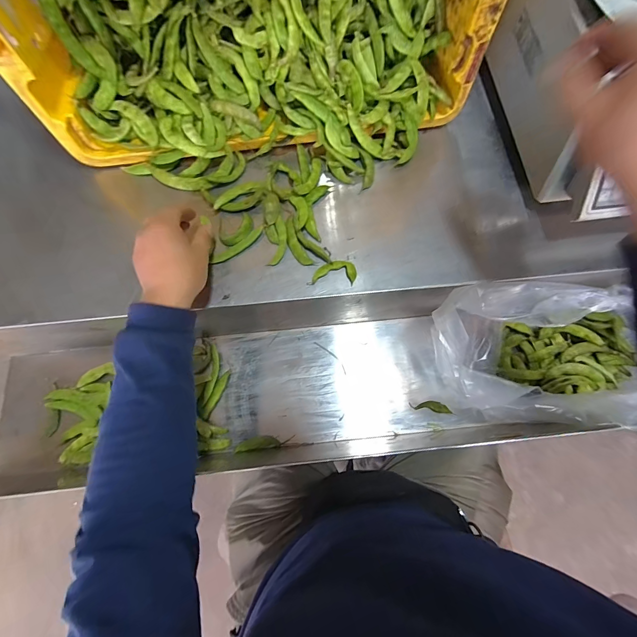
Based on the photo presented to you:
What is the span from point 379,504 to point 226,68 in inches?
25.96

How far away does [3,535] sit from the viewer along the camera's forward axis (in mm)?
998

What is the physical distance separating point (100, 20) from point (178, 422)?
1.785 ft

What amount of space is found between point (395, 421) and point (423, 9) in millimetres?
606

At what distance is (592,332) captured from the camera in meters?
0.529

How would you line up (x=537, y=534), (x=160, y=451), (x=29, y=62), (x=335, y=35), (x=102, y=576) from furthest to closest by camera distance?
(x=537, y=534)
(x=335, y=35)
(x=29, y=62)
(x=160, y=451)
(x=102, y=576)

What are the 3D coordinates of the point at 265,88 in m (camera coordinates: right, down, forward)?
(-0.080, -0.344, 0.477)

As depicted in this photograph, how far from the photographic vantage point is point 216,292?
0.440m

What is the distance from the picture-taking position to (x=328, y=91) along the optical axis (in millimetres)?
482

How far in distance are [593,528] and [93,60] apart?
1607mm

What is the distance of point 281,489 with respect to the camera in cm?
51.3

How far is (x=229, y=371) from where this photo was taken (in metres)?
0.558

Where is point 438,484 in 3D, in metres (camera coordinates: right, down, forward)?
(0.202, 0.280, 0.540)

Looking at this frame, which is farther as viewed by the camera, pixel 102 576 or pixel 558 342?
pixel 558 342

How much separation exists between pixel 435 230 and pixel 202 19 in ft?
1.476

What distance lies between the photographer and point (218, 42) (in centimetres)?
44.4

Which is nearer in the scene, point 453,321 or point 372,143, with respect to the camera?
point 453,321

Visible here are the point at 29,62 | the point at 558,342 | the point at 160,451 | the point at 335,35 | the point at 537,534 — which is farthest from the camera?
the point at 537,534

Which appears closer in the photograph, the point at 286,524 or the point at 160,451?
the point at 160,451

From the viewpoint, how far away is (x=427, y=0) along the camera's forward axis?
42.9 centimetres

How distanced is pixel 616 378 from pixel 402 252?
0.414m

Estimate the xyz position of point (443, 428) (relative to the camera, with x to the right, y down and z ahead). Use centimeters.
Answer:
(20.9, 18.4, 53.5)

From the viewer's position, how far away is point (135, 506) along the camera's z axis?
275mm
